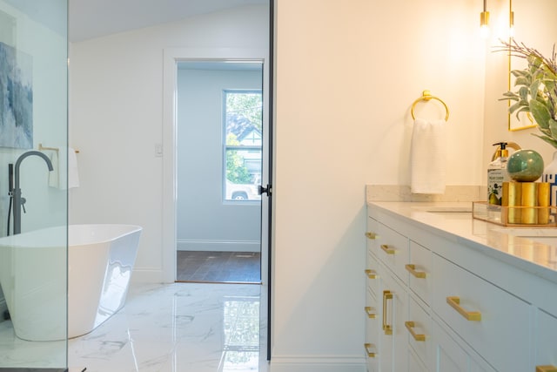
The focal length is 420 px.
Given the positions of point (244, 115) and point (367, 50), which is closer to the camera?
point (367, 50)

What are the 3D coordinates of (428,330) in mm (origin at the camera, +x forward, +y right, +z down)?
(1133, 408, 393)

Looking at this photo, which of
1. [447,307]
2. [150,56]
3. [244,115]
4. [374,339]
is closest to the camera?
[447,307]

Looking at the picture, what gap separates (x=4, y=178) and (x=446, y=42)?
2027 millimetres

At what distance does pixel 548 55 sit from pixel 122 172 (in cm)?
331

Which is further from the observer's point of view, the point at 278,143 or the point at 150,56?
the point at 150,56

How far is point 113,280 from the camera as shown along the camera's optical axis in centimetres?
277

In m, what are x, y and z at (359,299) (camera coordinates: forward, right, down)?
(2.00, 0.39, 0.54)

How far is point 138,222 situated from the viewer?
377cm

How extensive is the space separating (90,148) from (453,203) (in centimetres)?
312

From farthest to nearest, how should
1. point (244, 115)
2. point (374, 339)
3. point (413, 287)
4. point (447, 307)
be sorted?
point (244, 115)
point (374, 339)
point (413, 287)
point (447, 307)

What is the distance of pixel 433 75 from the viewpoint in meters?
2.00

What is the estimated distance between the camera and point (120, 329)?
2635 mm

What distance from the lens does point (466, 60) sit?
200cm

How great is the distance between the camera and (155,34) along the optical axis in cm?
375

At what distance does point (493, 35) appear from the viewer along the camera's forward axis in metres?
1.91

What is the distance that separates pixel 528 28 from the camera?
162 centimetres

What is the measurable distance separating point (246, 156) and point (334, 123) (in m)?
3.46

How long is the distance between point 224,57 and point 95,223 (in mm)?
1919

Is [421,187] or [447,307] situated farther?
[421,187]

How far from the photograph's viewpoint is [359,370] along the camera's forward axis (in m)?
1.97

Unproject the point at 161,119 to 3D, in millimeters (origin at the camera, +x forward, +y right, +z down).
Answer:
(3742, -1051, -594)

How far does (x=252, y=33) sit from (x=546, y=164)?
283cm
